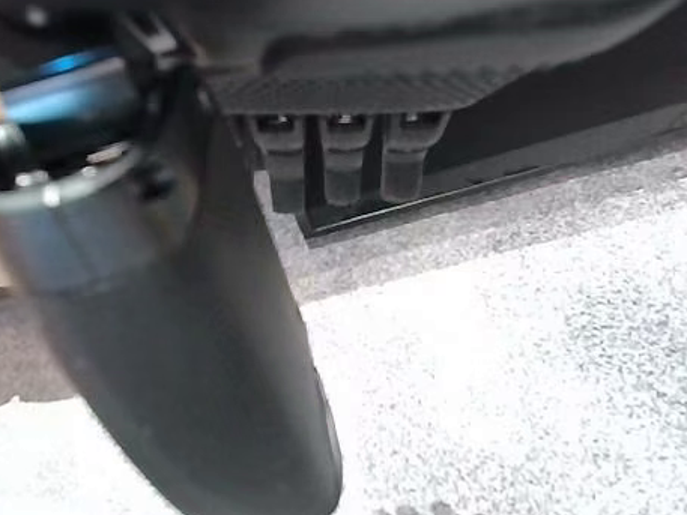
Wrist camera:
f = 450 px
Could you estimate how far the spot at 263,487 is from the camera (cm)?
8.1 cm
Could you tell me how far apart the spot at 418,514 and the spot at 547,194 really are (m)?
0.343 m
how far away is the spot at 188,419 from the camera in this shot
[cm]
6.9 cm
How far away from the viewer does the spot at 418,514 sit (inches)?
14.9 in
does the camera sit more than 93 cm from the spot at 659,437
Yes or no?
no
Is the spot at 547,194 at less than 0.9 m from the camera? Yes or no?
yes
